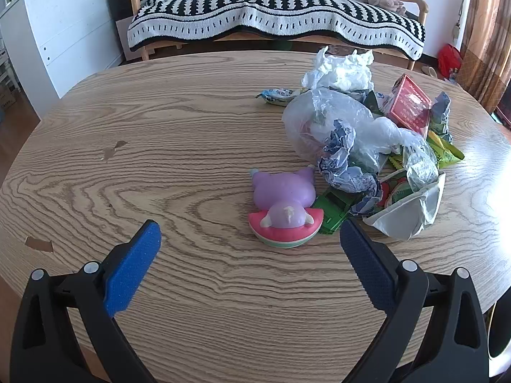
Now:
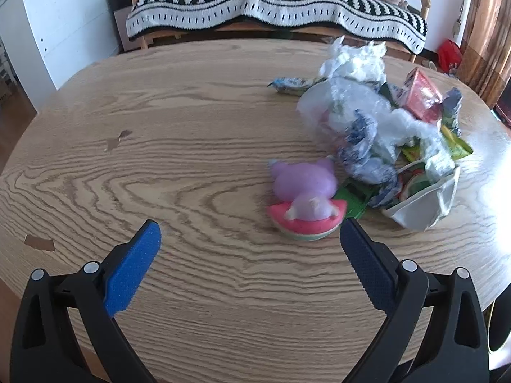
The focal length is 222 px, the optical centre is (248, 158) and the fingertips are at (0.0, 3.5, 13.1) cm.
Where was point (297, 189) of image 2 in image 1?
[274, 198]
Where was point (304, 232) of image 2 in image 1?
[278, 239]
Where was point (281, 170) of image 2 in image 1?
[261, 179]
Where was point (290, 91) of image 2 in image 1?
[279, 102]
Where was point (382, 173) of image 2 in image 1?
[361, 182]
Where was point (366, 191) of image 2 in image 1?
[346, 200]
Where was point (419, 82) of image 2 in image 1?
[406, 88]
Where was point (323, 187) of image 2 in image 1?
[300, 196]
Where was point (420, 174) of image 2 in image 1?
[406, 182]
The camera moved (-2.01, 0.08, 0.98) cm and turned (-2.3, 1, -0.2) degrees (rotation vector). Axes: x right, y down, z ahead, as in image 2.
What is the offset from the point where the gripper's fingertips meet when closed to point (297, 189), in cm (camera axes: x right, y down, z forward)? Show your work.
In image 1: (274, 198)
Lens distortion: small
Without the rotation = (274, 198) rotated by (2.3, -1, 0.2) degrees = (270, 189)
Parallax in x = 270 − 297 = -27 px
Pixels from centre = 270 − 248 = 22 px
Depth = (focal length × move right − pixels from centre × move ahead) / parallax = (222 × (-2.01) − 22 × 0.98) / (-27) = (-446.22 − 21.56) / (-27) = -467.78 / (-27) = 17.3 cm
Right of the camera ≈ 4.0 cm
Down from the camera ≈ 2.5 cm
Offset = (right, down, depth) − fingertips = (4.0, 2.5, 17.3) − (0.0, 3.5, 13.1) = (4.0, -1.0, 4.2) cm
Is that point where the fingertips would close? no
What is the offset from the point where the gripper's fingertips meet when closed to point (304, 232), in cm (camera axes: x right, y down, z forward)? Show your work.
In image 1: (278, 239)
Lens distortion: small
Without the rotation = (278, 239) rotated by (2.3, -1, 0.2) degrees = (273, 229)
Parallax in x = 273 − 304 = -31 px
Pixels from centre = 273 − 248 = 25 px
Depth = (focal length × move right − pixels from centre × move ahead) / parallax = (222 × (-2.01) − 25 × 0.98) / (-31) = (-446.22 − 24.5) / (-31) = -470.72 / (-31) = 15.2 cm
Right of the camera ≈ 4.1 cm
Down from the camera ≈ 5.4 cm
Offset = (right, down, depth) − fingertips = (4.1, 5.4, 15.2) − (0.0, 3.5, 13.1) = (4.1, 1.9, 2.1) cm
Is that point where the fingertips would close? no
